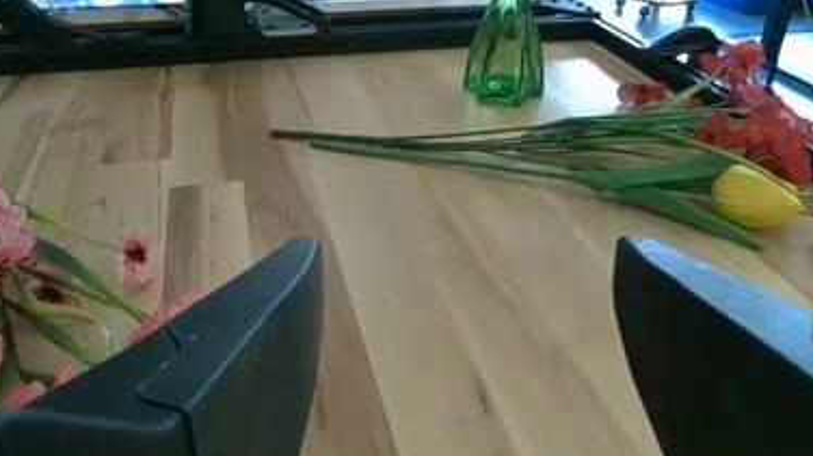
Starting at the green vase at column 502, row 78 in the picture, which direction, right or left, leads horizontally to the yellow bloom at column 757, row 202?
right

If the photo were rotated 90 degrees counterclockwise, would the yellow bloom at column 757, row 202 appear below or above the green vase at column 502, row 78?
above

Moving the green leaf at column 651, row 199 which way, left or right, would make it less off-centre in the picture?
left

Which side, right or left, should the arm veer to deliberately nudge the green leaf at column 651, row 199?
right

